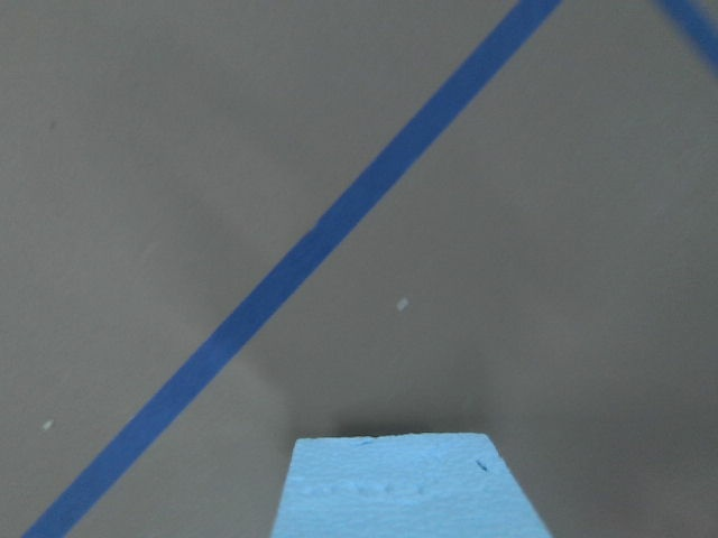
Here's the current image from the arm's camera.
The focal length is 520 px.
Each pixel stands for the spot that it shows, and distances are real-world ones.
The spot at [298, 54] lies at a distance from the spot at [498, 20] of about 6.3 cm.
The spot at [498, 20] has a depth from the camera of 16.3 cm.
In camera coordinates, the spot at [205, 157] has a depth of 15.8 cm.
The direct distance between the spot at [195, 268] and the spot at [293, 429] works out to 6.0 cm.
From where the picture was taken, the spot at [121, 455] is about 16.4 cm away.
